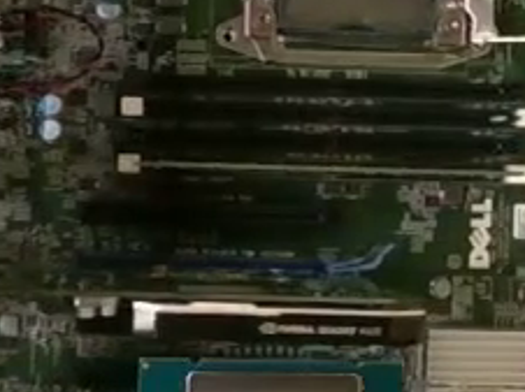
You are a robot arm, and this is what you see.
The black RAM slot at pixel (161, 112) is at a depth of 33.6 cm.
